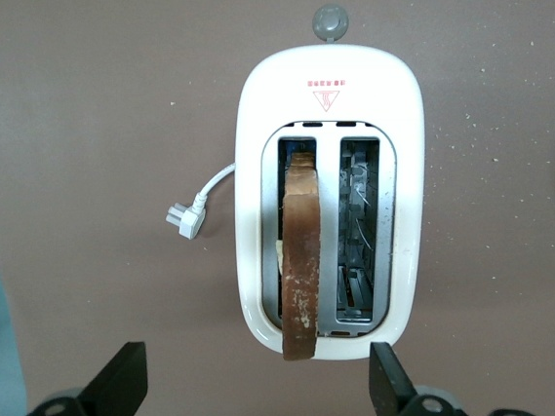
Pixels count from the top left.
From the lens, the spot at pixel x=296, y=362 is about 45 cm away.
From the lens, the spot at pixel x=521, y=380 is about 42 cm away.
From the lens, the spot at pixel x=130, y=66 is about 41 cm away.
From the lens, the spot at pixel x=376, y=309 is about 26 cm away.
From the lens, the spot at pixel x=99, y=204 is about 44 cm away.
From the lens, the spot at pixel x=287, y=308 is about 19 cm away.
